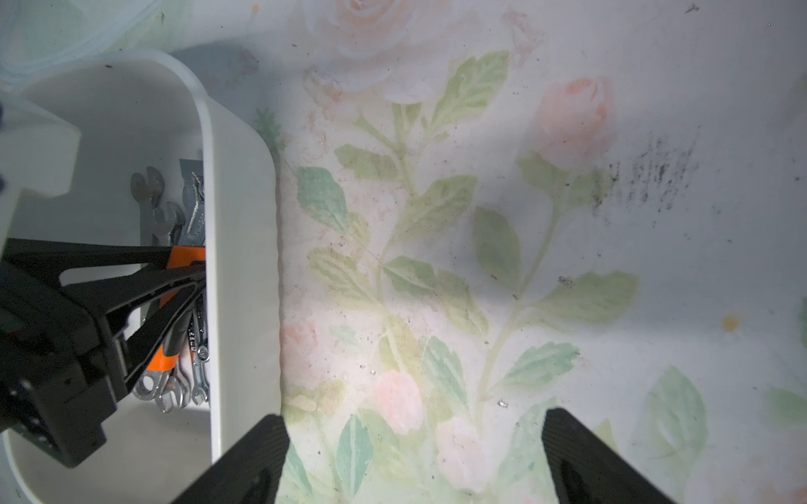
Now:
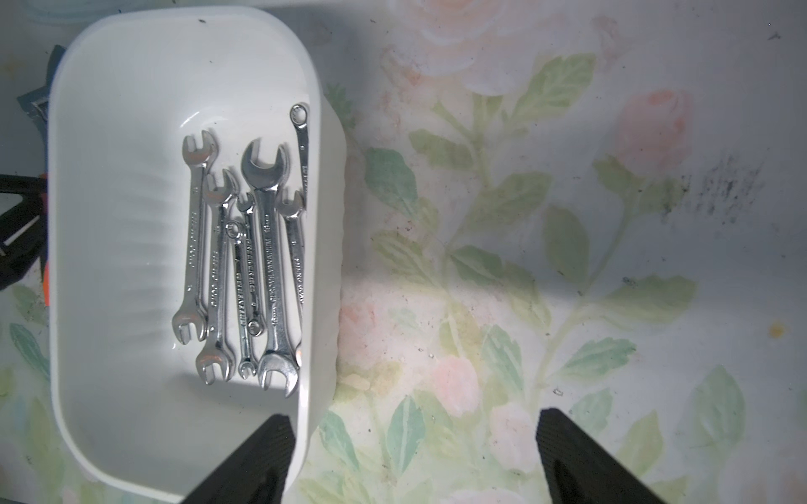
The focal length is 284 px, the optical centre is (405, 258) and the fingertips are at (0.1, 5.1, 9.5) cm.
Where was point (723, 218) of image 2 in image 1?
[658, 205]
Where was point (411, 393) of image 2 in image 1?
[356, 412]
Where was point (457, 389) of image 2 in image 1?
[400, 406]
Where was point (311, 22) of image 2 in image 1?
[239, 54]
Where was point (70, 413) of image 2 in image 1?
[25, 461]
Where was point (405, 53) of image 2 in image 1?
[326, 72]
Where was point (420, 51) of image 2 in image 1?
[339, 68]
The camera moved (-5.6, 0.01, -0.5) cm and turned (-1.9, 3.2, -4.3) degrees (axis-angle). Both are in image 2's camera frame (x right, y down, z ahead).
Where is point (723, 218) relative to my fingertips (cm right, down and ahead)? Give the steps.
In image 1: (658, 205)
Lens distortion: small
Without the rotation = (658, 205) rotated by (1.9, -3.2, 4.3) degrees = (636, 216)
Disparity in x = 636 - 723 = -87 px
Pixels from centre = 636 - 405 = 231 px
Depth = (focal length · move right - pixels from centre · move ahead) / disparity = (284 · (-5.6) - 231 · (-0.5)) / (-87) = (-1590.4 - (-115.5)) / (-87) = -1474.9 / (-87) = 17.0 cm
Right of the camera = (x - centre x) · depth / focal length = (723 - 405) · 17.0 / 284 = 19.0 cm
Down from the camera = (y - centre y) · depth / focal length = (218 - 258) · 17.0 / 284 = -2.4 cm
From the fingertips = (right, down, depth) - fingertips = (19.0, -2.4, 17.0) - (0.1, 5.1, 9.5) = (18.9, -7.5, 7.5) cm
Between the fingers? no
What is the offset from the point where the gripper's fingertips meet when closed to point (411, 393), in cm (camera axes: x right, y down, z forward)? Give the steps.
In image 1: (356, 412)
Lens distortion: small
Without the rotation = (356, 412) rotated by (1.9, -3.2, 4.3) degrees = (329, 397)
Disparity in x = 329 - 411 = -82 px
Pixels from centre = 329 - 405 = -76 px
Depth = (focal length · move right - pixels from centre · move ahead) / disparity = (284 · (-5.6) - (-76) · (-0.5)) / (-82) = (-1590.4 - 38) / (-82) = -1628.4 / (-82) = 19.9 cm
Right of the camera ≈ 0.4 cm
Down from the camera ≈ 8.8 cm
From the fingertips = (right, down, depth) - fingertips = (0.4, 8.8, 19.9) - (0.1, 5.1, 9.5) = (0.3, 3.7, 10.4) cm
Between the fingers? no
